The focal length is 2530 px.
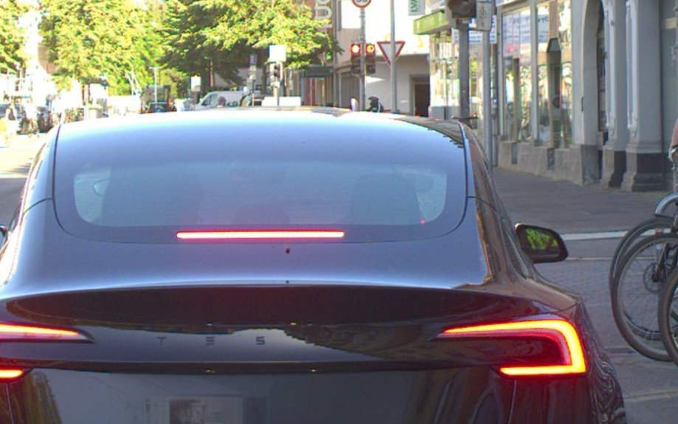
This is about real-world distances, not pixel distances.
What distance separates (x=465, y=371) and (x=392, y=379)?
169 millimetres

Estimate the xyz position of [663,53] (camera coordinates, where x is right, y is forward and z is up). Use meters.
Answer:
(4.78, 37.36, 2.31)

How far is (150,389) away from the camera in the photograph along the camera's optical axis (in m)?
5.78

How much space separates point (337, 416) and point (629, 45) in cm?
3411

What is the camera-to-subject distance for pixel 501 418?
5.73 m

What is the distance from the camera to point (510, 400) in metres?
5.90

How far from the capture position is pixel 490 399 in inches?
233

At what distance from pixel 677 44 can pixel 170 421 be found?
3219 centimetres

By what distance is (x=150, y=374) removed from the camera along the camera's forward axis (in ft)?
18.9

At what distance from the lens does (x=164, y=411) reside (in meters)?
5.68

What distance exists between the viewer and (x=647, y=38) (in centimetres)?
3906

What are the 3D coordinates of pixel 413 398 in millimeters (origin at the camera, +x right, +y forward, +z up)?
(169, 5791, -421)

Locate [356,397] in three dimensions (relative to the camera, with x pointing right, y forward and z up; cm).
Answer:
(4, 577, -42)

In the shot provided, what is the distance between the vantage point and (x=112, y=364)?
576 cm

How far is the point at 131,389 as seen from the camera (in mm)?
5778

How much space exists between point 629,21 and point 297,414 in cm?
3412
